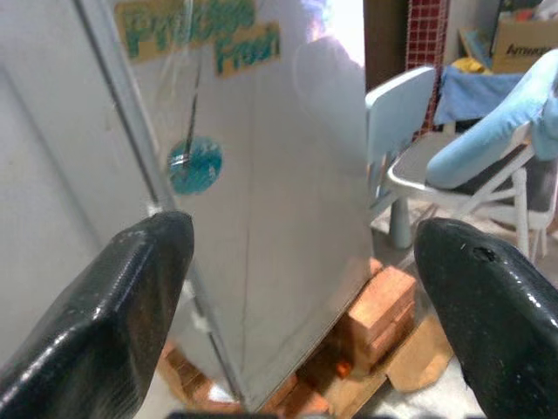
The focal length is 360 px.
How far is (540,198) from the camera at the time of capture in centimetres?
77.5

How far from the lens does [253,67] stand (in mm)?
440

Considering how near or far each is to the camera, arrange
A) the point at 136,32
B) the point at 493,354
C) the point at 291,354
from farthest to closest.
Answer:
the point at 291,354, the point at 136,32, the point at 493,354

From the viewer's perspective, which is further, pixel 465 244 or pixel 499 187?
pixel 499 187

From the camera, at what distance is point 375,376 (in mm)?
837

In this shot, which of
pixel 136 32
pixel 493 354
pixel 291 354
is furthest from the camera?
pixel 291 354

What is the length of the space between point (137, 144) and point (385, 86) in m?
0.666

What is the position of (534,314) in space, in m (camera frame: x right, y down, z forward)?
(0.043, 0.018, 0.061)

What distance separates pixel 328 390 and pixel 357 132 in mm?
617

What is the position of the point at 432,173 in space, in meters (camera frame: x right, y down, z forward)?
(0.339, -0.078, 0.798)

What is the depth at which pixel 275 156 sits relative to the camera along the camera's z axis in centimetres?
50.9

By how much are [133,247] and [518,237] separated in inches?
34.91

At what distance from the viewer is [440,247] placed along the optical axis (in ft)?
0.277

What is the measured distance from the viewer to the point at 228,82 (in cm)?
41.8

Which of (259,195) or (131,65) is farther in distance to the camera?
(259,195)

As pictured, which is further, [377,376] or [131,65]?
[377,376]

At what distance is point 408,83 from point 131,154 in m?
0.760

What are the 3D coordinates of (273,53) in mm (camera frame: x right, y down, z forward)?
(-12, -201, 460)

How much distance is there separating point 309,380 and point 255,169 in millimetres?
634

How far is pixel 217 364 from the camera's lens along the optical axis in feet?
1.952

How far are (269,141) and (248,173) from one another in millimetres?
57

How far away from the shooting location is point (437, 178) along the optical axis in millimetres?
791

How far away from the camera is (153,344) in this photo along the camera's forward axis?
0.240 feet
